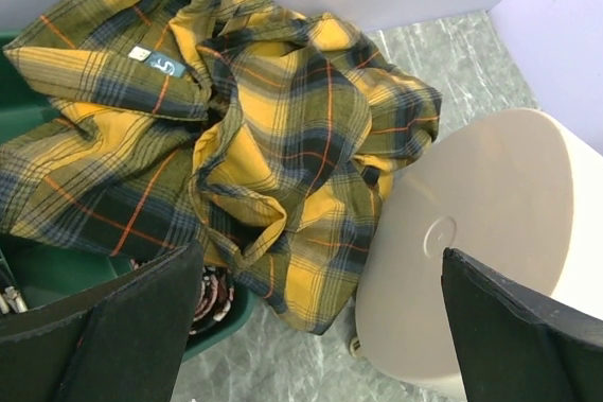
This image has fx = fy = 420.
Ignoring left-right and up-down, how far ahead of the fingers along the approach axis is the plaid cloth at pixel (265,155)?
~5.4 inches
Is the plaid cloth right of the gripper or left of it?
left
